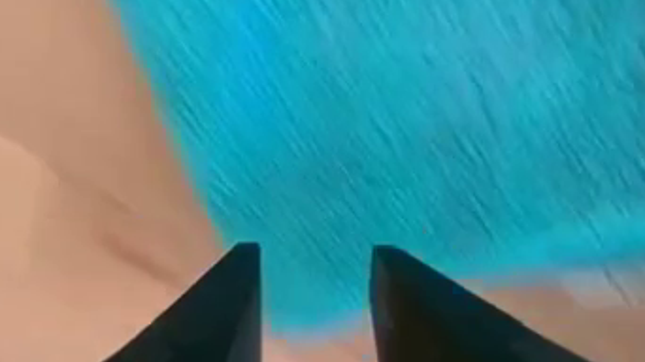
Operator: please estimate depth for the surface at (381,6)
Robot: roughly 143 millimetres
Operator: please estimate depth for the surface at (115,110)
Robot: roughly 169 millimetres
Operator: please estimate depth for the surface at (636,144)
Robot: roughly 144 millimetres
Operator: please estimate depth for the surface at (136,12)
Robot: roughly 155 millimetres
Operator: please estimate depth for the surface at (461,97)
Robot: roughly 148 millimetres
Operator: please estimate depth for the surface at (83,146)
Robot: roughly 176 millimetres
